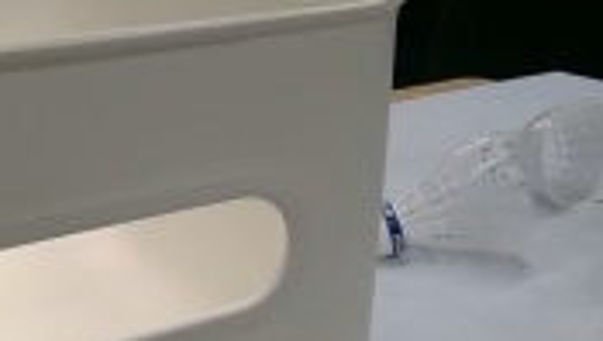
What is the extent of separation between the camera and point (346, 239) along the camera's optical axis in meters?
0.181

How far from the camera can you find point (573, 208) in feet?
1.479

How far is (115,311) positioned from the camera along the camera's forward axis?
1.009ft

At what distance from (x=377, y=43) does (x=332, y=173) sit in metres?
0.030

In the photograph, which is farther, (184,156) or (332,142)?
(332,142)

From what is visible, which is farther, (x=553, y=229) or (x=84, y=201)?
(x=553, y=229)

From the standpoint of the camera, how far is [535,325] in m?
0.327

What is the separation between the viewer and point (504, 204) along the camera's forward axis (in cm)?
39.1

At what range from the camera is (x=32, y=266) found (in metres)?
0.347

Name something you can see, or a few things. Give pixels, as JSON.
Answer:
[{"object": "shuttlecock", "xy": [501, 177]}]

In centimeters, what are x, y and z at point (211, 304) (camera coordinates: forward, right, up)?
(29.6, -3.6, -5.4)

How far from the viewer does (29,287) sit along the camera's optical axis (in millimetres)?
327

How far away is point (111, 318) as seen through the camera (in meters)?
0.301

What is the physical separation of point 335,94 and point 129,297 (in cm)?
18.9

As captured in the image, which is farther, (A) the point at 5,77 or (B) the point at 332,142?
(B) the point at 332,142

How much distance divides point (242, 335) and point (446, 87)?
0.628m

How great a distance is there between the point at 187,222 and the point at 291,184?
16.0 centimetres

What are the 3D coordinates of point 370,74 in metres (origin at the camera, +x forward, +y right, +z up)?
(0.171, 0.014, 0.021)
